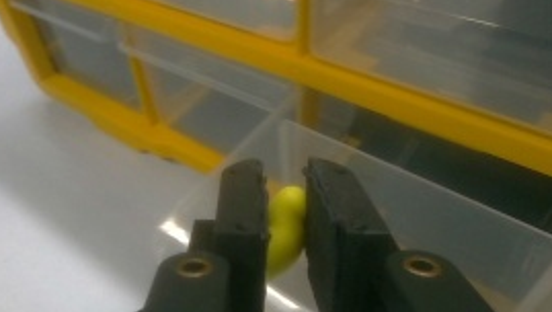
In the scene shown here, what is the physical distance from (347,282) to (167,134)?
0.246m

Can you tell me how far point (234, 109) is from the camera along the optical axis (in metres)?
0.256

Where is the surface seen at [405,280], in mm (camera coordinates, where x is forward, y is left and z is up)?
(67, -19, -18)

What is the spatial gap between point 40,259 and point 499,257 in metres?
0.246

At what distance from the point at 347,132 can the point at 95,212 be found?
0.178 metres

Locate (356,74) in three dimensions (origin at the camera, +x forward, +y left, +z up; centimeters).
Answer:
(18.1, -3.1, 3.2)

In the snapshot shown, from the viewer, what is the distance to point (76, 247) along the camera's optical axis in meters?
0.268

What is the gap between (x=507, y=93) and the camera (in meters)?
0.152

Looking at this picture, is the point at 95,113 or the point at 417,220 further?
the point at 95,113

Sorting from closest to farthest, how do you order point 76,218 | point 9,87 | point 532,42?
point 532,42, point 76,218, point 9,87

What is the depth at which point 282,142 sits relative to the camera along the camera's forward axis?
198 millimetres

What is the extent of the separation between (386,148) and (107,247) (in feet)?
0.580

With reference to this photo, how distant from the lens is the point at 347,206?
0.083 metres

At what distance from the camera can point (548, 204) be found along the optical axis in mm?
171

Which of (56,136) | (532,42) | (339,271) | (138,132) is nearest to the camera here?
(339,271)

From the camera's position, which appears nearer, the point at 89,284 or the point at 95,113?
the point at 89,284

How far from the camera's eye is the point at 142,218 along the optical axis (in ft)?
0.925

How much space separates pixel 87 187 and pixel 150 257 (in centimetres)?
8.0

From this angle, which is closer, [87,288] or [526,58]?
[526,58]

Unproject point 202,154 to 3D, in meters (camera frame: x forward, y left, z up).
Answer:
(0.288, 0.048, 0.001)

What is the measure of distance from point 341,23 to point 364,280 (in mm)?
120

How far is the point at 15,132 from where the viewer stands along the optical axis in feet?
1.132

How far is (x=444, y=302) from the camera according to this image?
63mm
